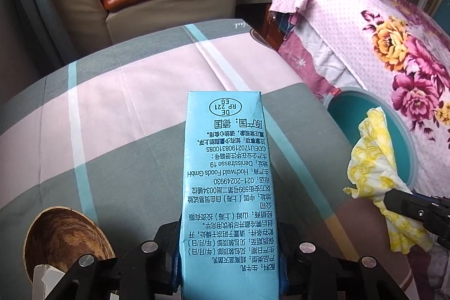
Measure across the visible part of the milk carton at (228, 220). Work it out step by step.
Actual span: about 3.7 cm
Opposite edges: (181, 222), (276, 219)
Span in the image = sqrt((276 - 181)^2 + (222 - 219)^2) = 95 px
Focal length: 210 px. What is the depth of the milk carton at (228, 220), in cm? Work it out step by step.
Depth = focal length * actual span / span in the image = 210 * 3.7 / 95 = 8.2 cm
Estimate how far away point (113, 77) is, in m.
0.248
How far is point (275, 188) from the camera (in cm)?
19.7
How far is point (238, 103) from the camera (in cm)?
9.9
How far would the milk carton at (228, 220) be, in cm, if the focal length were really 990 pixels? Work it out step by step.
Depth = focal length * actual span / span in the image = 990 * 3.7 / 95 = 38.6 cm
